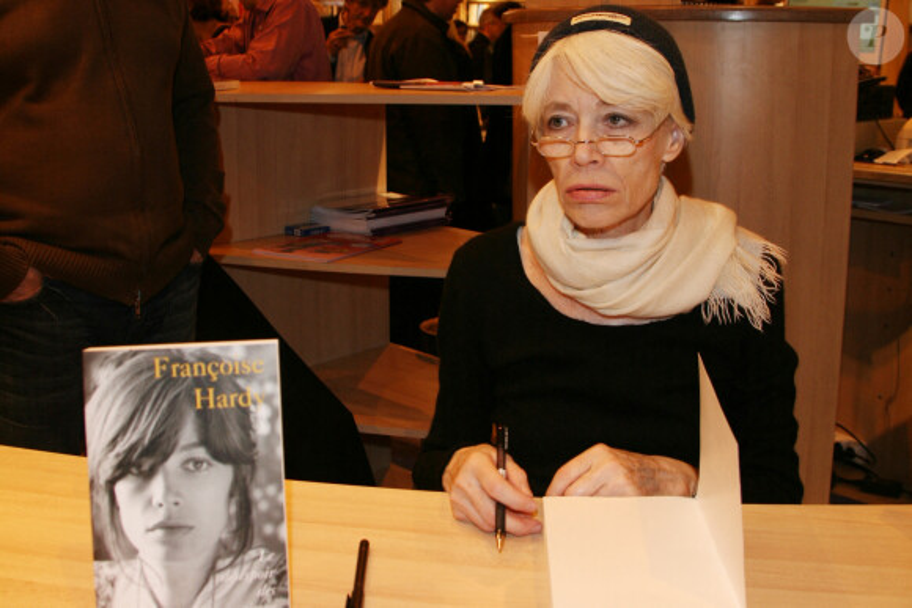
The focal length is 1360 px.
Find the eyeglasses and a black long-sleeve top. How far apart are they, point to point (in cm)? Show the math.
Eyeglasses: at (601, 145), depth: about 145.3 cm
Black long-sleeve top: at (599, 379), depth: about 149.8 cm
Gap across the image: about 25.4 cm
Depth gap = 149.8 - 145.3 = 4.5 cm
Distance = sqrt(gap across the image^2 + depth gap^2) = sqrt(25.4^2 + 4.5^2) = 25.8 cm
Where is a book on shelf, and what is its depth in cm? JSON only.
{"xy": [326, 247], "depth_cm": 224.2}
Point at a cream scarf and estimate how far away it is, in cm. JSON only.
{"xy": [653, 263], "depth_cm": 150.2}
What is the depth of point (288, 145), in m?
2.387
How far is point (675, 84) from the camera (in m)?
1.479
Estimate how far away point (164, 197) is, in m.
1.813
